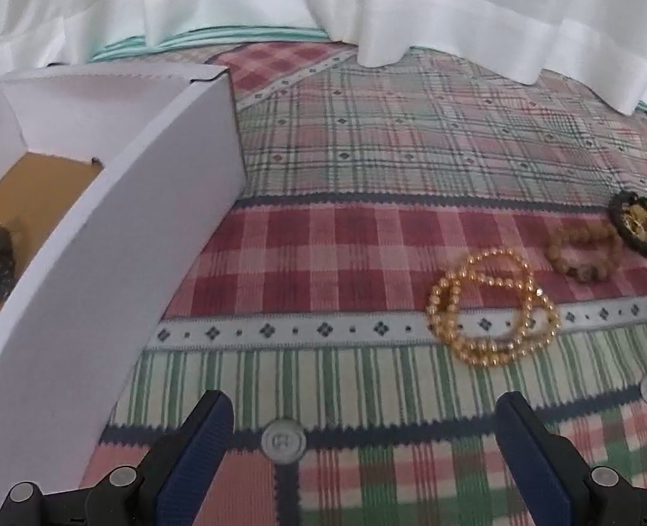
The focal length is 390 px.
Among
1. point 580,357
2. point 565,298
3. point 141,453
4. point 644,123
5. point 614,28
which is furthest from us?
point 644,123

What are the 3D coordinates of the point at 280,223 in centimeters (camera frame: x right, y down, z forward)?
(-3.0, -2.7, 26.7)

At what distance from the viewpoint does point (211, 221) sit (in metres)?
0.26

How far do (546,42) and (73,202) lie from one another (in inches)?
20.21

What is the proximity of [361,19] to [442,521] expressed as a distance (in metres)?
0.44

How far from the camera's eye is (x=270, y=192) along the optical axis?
0.933ft

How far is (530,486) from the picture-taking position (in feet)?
0.24

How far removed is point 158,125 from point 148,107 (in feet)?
0.24

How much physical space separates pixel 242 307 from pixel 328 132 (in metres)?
0.18

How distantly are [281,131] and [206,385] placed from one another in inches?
8.73

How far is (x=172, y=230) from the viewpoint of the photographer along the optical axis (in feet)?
0.71

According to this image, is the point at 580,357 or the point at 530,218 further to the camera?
the point at 530,218

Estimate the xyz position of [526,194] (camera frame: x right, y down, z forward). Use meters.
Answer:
(0.165, -0.059, 0.288)

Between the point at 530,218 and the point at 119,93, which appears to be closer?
the point at 119,93

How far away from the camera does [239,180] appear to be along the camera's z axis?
27.5 centimetres

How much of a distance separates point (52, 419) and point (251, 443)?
0.344ft

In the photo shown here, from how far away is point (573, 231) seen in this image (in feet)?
0.87

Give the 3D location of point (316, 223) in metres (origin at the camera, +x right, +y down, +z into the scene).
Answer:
(-0.005, -0.027, 0.266)

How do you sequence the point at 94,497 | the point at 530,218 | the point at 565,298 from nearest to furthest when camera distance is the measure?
the point at 94,497 → the point at 565,298 → the point at 530,218

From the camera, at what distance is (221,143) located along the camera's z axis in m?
0.23

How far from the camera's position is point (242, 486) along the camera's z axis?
0.566 feet

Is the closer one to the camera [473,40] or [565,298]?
[565,298]

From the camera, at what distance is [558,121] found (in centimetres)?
35.2
